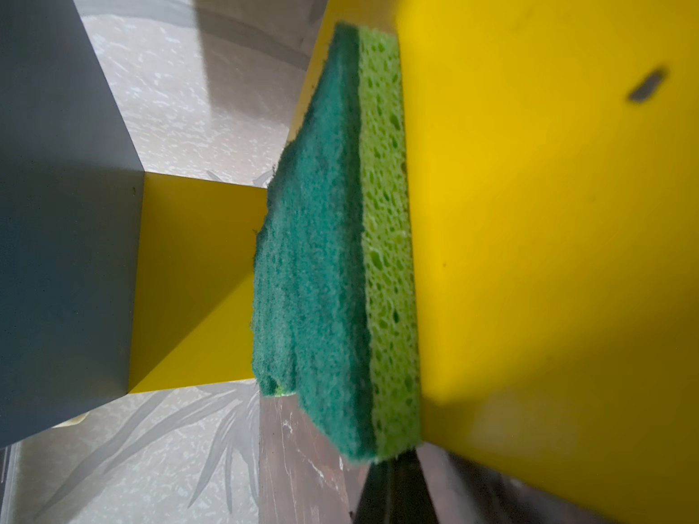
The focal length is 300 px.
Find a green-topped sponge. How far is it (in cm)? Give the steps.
Pixel: (334, 321)
Edge pixels: (321, 74), (339, 451)
Size in the image = sqrt((339 - 321)**2 + (451 - 74)**2) = 377 px
Actual size ~ 10.7 cm
Distance from the camera = focal length * actual size / size in the image = 300 * 10.7 / 377 = 8.5 cm
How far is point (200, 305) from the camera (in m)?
0.306
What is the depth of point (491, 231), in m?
0.062
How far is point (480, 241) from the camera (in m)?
0.064
